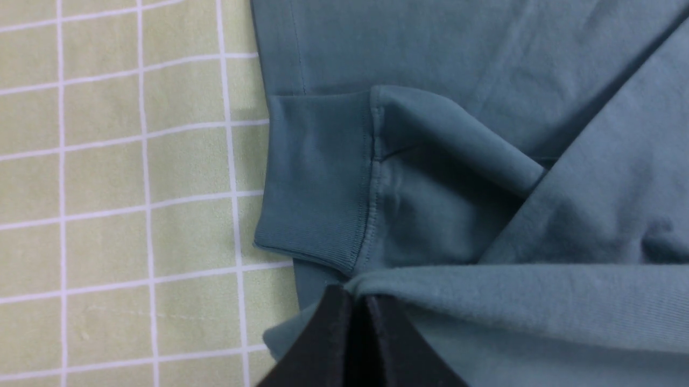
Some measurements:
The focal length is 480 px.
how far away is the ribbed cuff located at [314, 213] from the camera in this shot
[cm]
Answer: ~25 cm
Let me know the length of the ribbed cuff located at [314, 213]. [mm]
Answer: ~89 mm
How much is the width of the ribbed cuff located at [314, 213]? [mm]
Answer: ~55 mm
